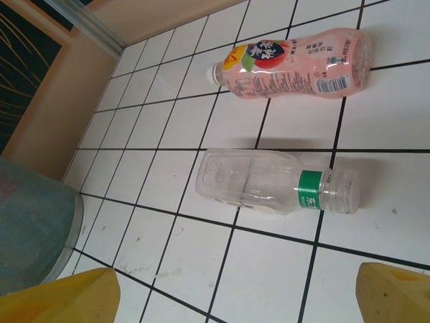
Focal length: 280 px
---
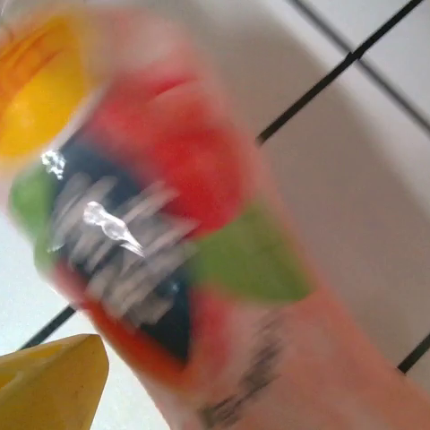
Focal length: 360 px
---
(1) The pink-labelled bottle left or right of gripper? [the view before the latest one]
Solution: right
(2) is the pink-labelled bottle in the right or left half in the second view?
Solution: left
